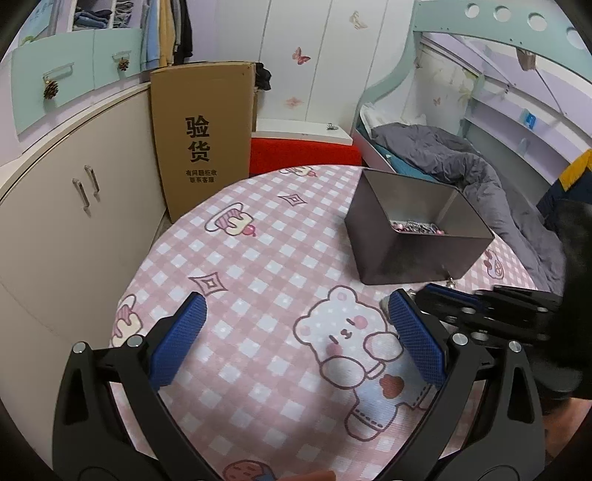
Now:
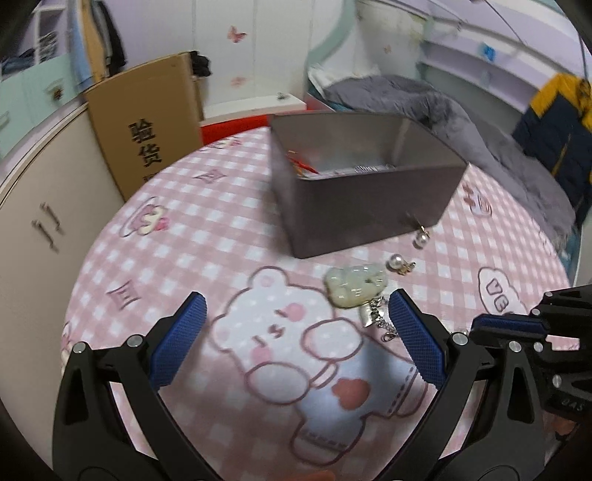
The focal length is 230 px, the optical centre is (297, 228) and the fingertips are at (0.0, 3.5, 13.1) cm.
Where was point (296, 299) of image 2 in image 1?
[362, 313]
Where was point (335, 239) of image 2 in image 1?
[395, 275]
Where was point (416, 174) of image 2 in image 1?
[457, 239]
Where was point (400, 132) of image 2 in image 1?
[448, 201]
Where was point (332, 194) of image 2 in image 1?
[409, 246]
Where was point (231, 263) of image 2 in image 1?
[314, 277]
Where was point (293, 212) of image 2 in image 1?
[368, 250]
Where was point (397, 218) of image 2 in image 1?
[437, 269]
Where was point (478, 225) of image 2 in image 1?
[491, 284]
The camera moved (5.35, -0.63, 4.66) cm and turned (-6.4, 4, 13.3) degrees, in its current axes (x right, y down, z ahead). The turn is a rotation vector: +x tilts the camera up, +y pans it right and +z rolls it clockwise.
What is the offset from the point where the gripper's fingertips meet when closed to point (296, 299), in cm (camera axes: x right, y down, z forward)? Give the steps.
Match in image 1: (362, 313)
Lens distortion: too large to triangulate
Depth by eye ~ 13.7 cm
Right of the camera ~ -0.1 cm
Down from the camera ~ 4.4 cm
From the fingertips = (right, down, depth) - fingertips = (-0.1, 4.4, 13.7) - (0.0, 3.5, 13.1) = (-0.1, 0.9, 0.6) cm
If I closed now, would that point be between the fingertips? maybe
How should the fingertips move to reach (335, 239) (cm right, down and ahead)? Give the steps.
Match in image 1: (395, 275)
Lens distortion: too large to triangulate
Depth by eye ~ 14.8 cm
Right of the camera = (x - centre x) * depth / focal length = (335 - 297) * 14.8 / 230 = 2.4 cm
Down from the camera = (y - centre y) * depth / focal length = (239 - 228) * 14.8 / 230 = 0.7 cm
From the fingertips = (right, down, depth) - fingertips = (2.4, 0.7, 14.8) - (0.0, 3.5, 13.1) = (2.4, -2.8, 1.7) cm
If I closed now, would that point be between the fingertips? no
